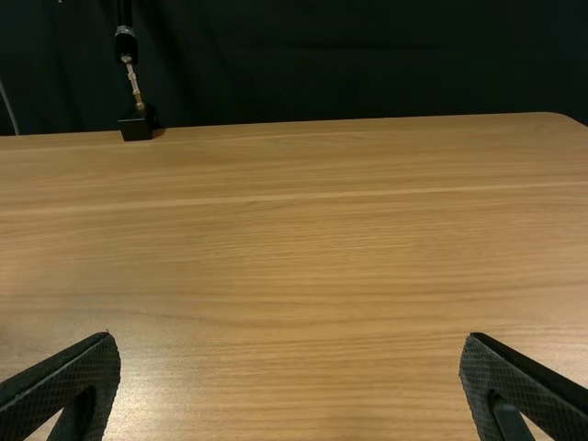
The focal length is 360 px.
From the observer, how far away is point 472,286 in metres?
0.30

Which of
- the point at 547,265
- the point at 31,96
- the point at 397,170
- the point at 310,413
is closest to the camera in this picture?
the point at 310,413

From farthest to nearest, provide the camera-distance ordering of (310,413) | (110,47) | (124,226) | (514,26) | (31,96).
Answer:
(31,96)
(110,47)
(514,26)
(124,226)
(310,413)

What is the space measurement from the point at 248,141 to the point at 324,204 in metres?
0.20

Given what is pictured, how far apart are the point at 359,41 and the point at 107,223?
0.51m

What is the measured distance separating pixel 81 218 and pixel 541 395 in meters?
0.44

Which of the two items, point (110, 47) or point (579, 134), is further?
point (110, 47)

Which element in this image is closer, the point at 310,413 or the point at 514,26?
the point at 310,413

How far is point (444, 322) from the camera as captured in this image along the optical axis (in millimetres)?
270

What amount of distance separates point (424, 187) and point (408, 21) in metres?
0.35

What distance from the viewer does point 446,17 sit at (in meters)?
0.59

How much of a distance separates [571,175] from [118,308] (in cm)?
52.5

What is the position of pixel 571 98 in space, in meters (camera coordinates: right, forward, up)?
(0.526, 0.654, 0.229)

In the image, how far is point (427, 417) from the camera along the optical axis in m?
0.21

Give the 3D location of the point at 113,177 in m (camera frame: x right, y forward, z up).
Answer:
(-0.233, 0.473, 0.059)

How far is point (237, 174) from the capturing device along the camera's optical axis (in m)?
0.47

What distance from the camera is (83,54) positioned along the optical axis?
0.65 m

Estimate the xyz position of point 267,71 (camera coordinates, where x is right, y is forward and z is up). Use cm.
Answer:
(-3.8, 65.7, 27.9)

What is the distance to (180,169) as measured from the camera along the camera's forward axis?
0.48 m

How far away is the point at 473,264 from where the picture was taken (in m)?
0.32

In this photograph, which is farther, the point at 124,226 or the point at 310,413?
the point at 124,226

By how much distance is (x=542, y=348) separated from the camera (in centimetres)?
24.9

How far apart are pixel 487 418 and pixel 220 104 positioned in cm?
69.7
